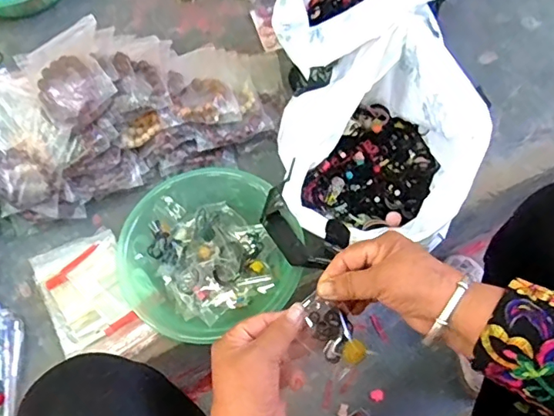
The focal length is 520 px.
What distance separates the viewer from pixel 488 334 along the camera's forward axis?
360 millimetres

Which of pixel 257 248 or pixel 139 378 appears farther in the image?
pixel 257 248

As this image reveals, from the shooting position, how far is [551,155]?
78.5 centimetres

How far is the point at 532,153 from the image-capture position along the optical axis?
791 millimetres

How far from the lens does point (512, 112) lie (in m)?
0.826

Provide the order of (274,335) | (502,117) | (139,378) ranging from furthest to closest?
(502,117)
(139,378)
(274,335)

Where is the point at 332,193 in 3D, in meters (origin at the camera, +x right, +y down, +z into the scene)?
(0.079, -0.015, 0.733)

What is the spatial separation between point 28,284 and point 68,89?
274 millimetres

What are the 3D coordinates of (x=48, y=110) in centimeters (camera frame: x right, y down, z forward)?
(-30.5, -12.2, 72.6)

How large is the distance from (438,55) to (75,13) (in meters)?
0.676

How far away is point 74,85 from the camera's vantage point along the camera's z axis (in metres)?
0.705

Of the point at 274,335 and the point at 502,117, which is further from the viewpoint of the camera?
the point at 502,117

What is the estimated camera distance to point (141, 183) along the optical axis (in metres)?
0.762

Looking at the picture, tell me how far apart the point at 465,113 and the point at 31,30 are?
77.6cm

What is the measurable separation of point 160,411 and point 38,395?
102 mm

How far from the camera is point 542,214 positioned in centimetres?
47.3

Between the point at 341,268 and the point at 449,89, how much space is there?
1.003 feet

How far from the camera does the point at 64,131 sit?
2.395ft

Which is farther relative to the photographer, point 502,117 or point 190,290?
point 502,117

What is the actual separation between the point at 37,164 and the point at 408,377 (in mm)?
634

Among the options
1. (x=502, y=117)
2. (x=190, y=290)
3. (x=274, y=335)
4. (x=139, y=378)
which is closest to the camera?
(x=274, y=335)

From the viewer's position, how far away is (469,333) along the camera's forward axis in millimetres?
370

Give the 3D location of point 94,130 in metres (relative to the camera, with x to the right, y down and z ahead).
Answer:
(-0.251, -0.099, 0.743)
